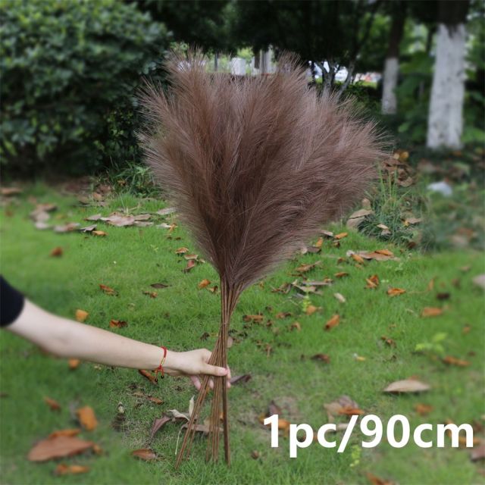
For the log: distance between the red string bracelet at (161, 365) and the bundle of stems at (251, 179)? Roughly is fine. 48 centimetres
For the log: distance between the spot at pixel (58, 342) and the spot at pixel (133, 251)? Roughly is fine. 56 centimetres
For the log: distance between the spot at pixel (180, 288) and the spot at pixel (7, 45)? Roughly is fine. 106 centimetres
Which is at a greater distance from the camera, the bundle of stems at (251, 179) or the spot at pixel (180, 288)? the spot at pixel (180, 288)
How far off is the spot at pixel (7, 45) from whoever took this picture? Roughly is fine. 155 centimetres
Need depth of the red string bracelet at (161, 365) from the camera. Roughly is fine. 209 centimetres
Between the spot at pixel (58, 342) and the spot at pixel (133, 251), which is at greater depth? the spot at pixel (133, 251)
